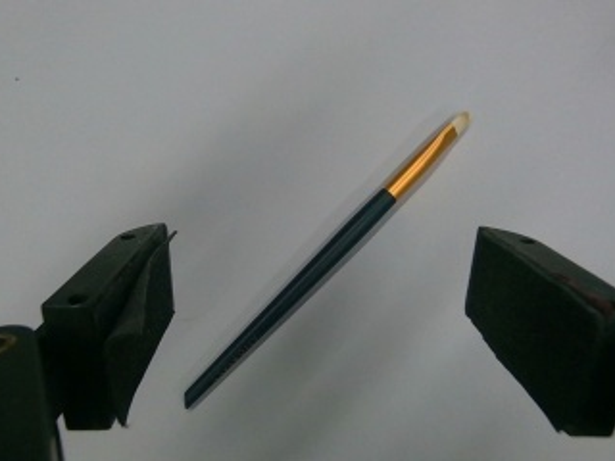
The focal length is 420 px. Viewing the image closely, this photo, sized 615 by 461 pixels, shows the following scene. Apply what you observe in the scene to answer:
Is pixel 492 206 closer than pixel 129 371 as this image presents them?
No

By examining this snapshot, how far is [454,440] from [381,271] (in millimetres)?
63

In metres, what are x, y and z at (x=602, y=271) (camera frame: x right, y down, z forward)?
(0.104, 0.015, 0.155)

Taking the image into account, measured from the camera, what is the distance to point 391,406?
0.15m

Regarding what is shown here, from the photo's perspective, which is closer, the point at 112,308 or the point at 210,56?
the point at 112,308

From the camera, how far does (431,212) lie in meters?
0.16

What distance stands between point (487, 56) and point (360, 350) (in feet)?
0.41

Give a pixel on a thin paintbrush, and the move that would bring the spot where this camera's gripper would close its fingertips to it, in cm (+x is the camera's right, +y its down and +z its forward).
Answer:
(323,262), offset (0.4, 0.4, 4.2)

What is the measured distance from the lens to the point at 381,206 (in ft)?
0.51

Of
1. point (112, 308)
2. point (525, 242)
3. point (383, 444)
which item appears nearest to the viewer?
point (112, 308)

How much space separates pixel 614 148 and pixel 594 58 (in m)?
0.04

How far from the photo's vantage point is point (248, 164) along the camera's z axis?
0.17m

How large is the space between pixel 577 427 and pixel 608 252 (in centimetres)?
10.6

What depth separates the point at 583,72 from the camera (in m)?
0.17

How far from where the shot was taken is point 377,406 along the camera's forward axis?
0.15 m

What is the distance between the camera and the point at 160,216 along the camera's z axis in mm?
167

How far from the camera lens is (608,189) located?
0.16 m

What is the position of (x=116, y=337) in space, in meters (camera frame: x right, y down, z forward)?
(-0.032, 0.018, 0.068)
